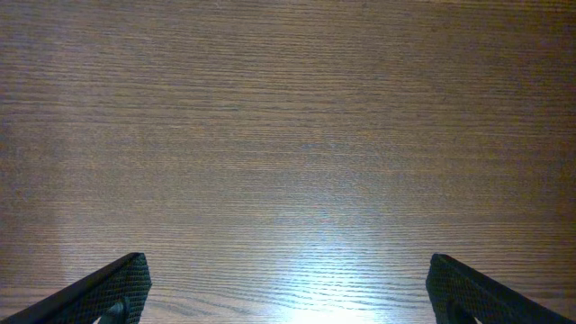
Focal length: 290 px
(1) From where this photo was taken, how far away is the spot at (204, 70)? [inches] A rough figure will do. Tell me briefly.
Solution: From where the picture was taken, the spot at (204, 70) is about 9 inches away.
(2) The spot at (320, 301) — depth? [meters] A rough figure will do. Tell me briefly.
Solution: Seen from the camera, the spot at (320, 301) lies at a depth of 0.27 meters.
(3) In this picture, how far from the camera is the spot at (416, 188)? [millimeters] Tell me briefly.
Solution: In camera coordinates, the spot at (416, 188) has a depth of 259 millimeters.
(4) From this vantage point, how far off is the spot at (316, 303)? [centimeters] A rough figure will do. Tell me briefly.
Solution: From where the picture was taken, the spot at (316, 303) is about 27 centimeters away.
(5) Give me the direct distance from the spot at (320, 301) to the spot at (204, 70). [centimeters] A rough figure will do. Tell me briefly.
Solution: Measured in 3D, the distance from the spot at (320, 301) to the spot at (204, 70) is 23 centimeters.
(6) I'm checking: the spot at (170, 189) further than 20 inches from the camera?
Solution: nope
